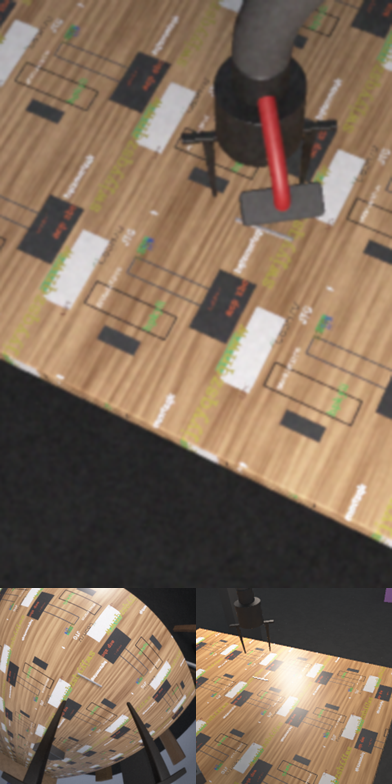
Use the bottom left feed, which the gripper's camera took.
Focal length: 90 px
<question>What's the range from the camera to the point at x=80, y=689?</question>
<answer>0.217 m</answer>
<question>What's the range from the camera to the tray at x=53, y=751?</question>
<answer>0.296 m</answer>
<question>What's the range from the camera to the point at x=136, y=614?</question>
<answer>0.154 m</answer>
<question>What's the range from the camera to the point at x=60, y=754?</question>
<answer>0.312 m</answer>
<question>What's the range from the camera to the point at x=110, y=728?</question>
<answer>0.283 m</answer>
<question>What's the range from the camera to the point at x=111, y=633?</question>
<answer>0.171 m</answer>
